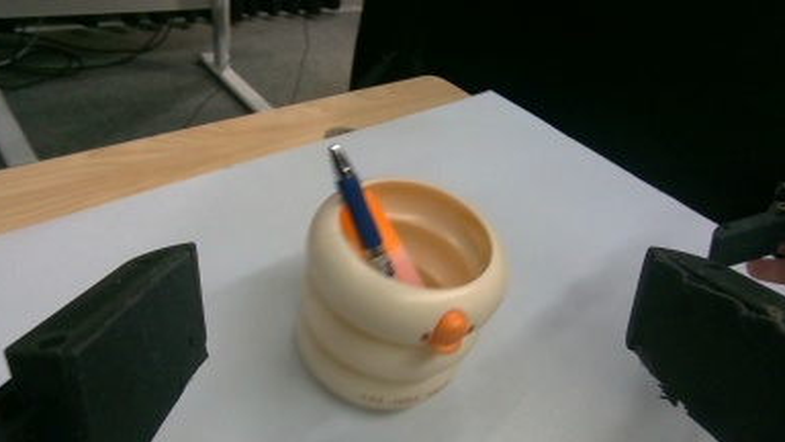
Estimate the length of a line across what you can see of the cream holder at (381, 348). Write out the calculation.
Real size ≈ 12.3 cm
Opposite edges: (390, 408), (416, 182)
Size in pixels = sqrt((416 - 390)^2 + (408 - 182)^2) = 227 px
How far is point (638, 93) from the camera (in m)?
0.943
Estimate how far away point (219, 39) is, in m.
1.630
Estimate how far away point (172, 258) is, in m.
0.080
